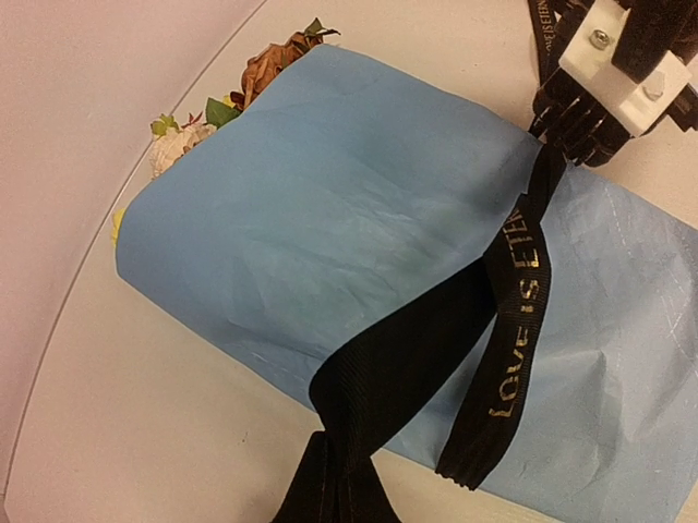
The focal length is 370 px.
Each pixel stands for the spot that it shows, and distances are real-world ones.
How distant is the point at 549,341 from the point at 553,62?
0.370 ft

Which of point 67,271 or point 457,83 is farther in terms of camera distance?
point 67,271

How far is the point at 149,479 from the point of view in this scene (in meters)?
0.237

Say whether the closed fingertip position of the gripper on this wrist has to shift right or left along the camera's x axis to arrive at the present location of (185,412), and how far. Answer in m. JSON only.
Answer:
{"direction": "left", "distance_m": 0.118}

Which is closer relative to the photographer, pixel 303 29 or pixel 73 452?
pixel 73 452

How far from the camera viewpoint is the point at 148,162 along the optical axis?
0.432 metres

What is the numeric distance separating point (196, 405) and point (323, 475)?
21.7 centimetres

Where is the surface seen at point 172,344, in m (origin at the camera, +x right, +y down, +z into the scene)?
(-0.139, 0.075, 0.282)

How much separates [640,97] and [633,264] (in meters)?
0.094

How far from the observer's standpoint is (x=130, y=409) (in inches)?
10.78

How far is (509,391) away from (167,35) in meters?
0.591

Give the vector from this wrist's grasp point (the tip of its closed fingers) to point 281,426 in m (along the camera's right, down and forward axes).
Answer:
(-0.037, 0.057, 0.123)

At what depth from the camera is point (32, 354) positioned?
400 mm

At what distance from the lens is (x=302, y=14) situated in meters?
0.441

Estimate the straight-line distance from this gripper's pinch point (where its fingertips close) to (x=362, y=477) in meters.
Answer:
0.027

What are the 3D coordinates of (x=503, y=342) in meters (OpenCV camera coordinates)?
(0.055, 0.030, 0.114)

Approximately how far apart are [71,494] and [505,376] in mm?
430

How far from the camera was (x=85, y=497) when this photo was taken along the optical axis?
255 millimetres

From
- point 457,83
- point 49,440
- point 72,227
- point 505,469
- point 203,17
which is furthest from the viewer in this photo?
point 203,17

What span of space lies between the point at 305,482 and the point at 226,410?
19.6cm

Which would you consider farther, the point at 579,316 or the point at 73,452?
the point at 73,452

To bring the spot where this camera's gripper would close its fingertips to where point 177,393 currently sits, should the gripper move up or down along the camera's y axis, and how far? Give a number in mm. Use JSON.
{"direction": "down", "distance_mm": 58}

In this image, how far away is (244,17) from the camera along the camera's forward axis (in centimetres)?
54.2

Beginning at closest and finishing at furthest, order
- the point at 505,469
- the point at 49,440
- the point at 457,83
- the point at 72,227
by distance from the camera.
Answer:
1. the point at 505,469
2. the point at 457,83
3. the point at 49,440
4. the point at 72,227

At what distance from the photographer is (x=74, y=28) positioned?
13.13 inches

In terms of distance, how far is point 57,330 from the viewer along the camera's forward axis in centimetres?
37.9

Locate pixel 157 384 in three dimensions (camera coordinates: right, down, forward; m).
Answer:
(-0.152, 0.108, 0.272)
